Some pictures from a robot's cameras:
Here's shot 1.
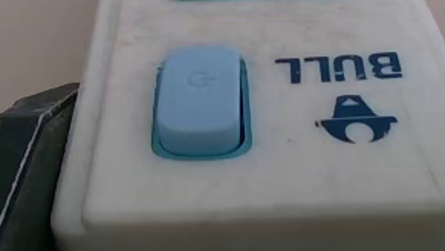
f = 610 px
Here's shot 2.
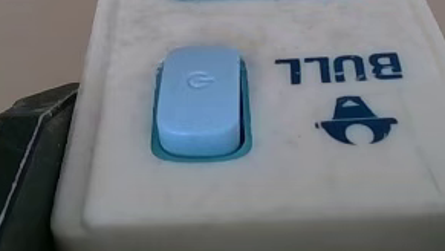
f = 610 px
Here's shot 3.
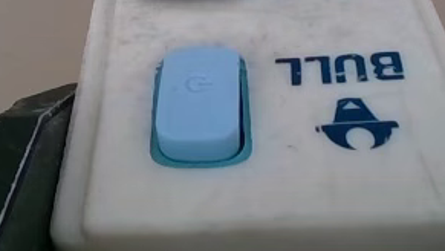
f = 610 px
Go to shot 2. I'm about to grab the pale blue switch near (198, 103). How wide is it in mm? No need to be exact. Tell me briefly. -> The pale blue switch near (198, 103) has a width of 11 millimeters.
